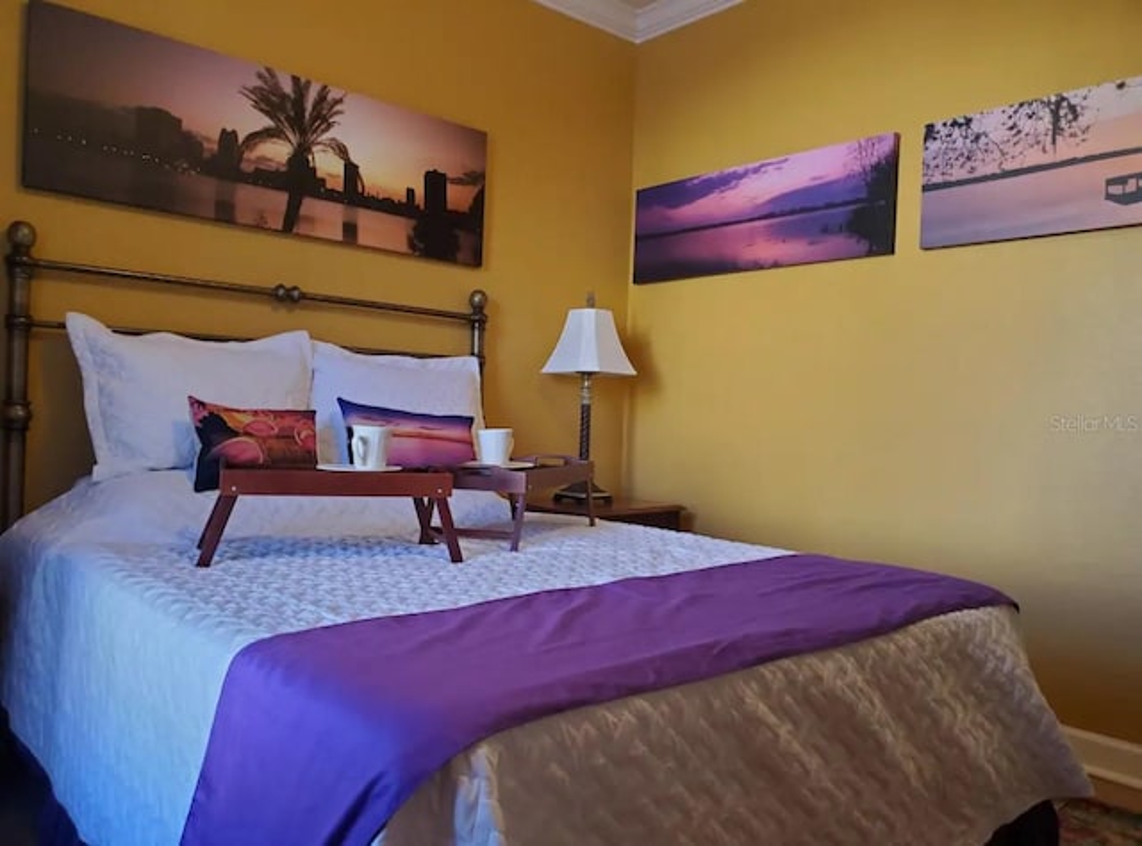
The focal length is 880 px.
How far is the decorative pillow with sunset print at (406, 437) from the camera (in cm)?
232.6
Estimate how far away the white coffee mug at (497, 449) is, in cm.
221.5
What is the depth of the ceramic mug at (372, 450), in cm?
189.9
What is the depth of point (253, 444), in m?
1.964
